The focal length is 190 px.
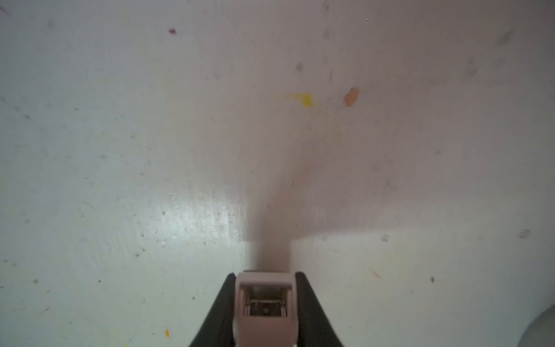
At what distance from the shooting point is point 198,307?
132 mm

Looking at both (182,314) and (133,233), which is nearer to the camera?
(133,233)

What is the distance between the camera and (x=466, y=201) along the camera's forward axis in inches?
4.14

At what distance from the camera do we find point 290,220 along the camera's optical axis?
4.33 inches

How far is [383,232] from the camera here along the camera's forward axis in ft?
0.367

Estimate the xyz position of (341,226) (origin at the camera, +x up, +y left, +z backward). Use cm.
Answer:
(-2.8, -4.2, -11.1)

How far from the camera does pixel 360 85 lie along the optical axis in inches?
3.46

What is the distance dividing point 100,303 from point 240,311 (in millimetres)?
127

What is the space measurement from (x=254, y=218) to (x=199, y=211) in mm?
31

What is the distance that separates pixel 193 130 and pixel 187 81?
0.020 meters

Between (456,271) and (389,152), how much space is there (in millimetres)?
90

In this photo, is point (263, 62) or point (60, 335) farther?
point (60, 335)

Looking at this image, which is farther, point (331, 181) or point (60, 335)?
point (60, 335)

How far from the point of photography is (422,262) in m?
0.118

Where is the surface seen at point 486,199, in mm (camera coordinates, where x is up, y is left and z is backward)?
(-13, -118, -105)

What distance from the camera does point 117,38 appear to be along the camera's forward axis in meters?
0.082

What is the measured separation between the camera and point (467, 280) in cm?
12.2

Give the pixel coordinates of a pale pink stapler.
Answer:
(264, 303)
